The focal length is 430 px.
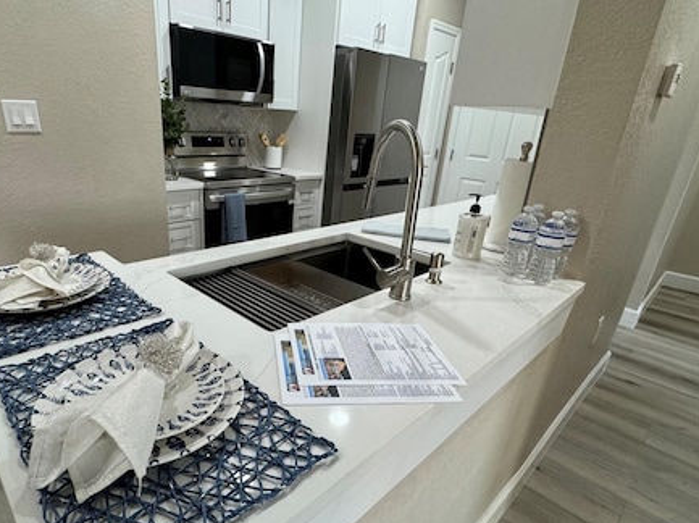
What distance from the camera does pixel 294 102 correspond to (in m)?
3.50

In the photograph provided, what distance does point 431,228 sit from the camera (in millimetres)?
1838

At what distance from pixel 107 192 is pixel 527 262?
5.51ft

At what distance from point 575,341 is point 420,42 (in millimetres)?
3248

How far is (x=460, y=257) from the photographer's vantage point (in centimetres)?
149

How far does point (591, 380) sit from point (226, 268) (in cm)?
210

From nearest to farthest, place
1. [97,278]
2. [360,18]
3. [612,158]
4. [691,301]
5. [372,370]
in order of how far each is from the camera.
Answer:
[372,370]
[97,278]
[612,158]
[360,18]
[691,301]

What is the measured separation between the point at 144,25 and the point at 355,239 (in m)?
1.27

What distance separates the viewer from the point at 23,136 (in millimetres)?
1508

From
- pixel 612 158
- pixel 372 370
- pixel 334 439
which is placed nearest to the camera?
pixel 334 439

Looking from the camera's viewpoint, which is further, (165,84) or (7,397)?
(165,84)

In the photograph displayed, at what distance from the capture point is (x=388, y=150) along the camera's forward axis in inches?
153

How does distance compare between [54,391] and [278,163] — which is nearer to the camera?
[54,391]

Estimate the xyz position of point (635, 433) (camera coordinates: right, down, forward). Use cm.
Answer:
(129, 80, 215)

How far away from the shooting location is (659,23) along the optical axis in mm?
1241

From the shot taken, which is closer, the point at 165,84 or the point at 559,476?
the point at 559,476

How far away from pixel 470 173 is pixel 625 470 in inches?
128

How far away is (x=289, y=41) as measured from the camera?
334cm

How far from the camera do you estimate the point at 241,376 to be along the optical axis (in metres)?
0.63

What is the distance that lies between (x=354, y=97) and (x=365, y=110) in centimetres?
18

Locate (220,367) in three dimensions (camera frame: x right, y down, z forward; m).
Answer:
(-0.20, 0.16, 0.62)

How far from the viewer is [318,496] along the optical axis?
484 millimetres

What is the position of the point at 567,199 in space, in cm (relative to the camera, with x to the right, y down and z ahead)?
(64, -18, 143)
